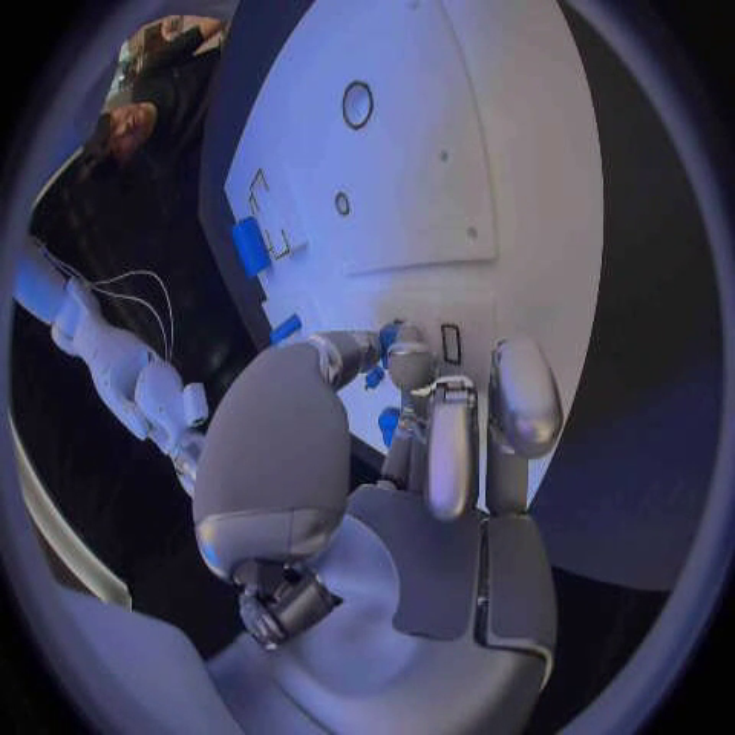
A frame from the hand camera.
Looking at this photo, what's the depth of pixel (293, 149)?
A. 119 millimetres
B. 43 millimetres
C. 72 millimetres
A
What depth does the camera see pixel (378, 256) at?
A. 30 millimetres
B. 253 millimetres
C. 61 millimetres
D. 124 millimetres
D
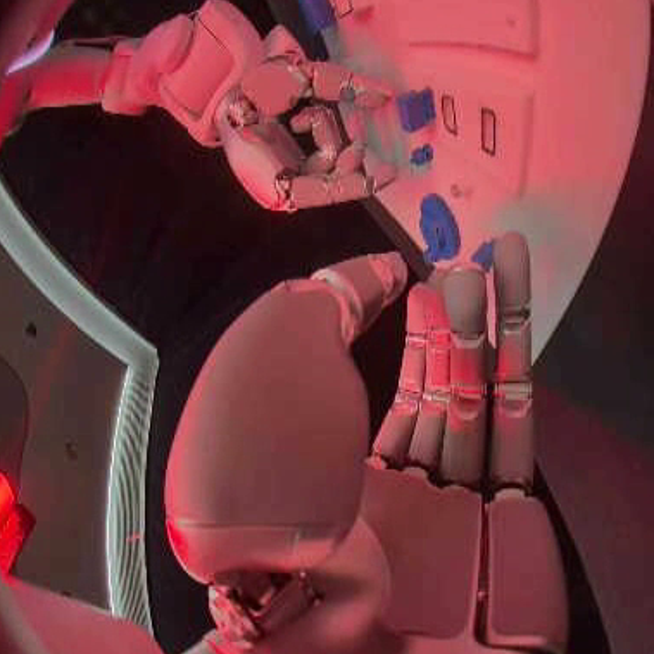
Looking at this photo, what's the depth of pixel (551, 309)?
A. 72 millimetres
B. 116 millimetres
B
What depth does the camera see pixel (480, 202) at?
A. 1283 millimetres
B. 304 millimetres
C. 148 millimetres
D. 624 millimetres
C
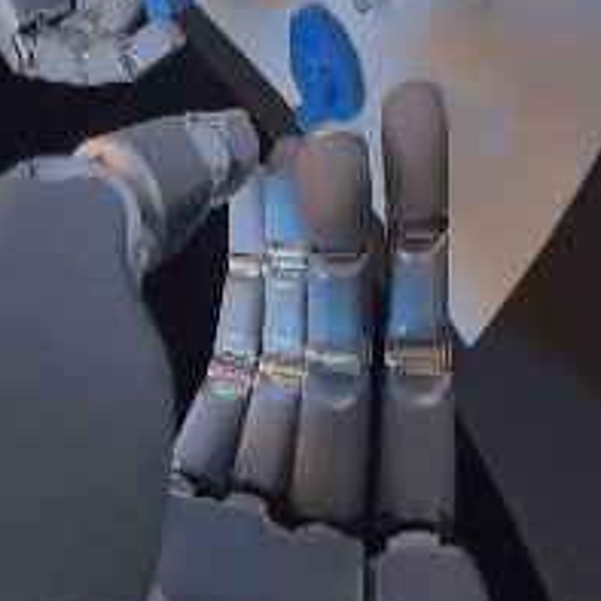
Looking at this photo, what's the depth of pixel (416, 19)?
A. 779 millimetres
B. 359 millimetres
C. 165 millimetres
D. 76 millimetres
C
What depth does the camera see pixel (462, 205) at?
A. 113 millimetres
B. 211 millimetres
B
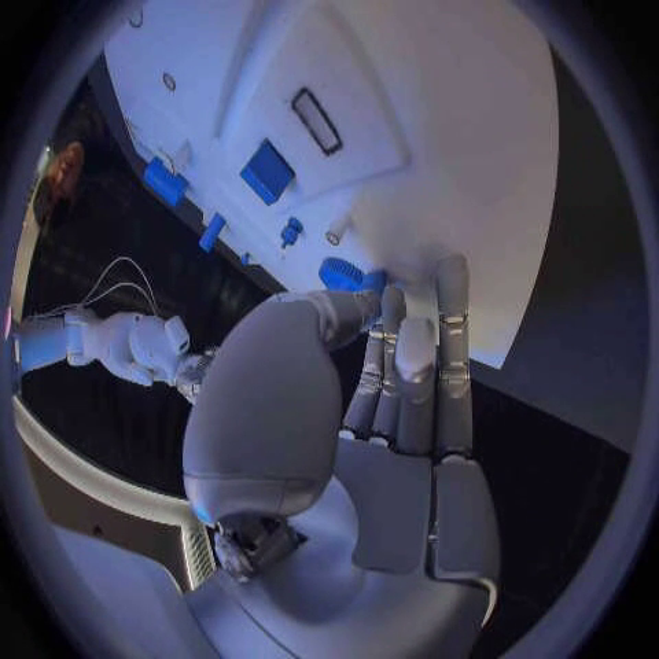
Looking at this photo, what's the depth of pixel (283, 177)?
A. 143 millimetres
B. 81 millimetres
B
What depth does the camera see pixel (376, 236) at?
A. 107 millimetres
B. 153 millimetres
A
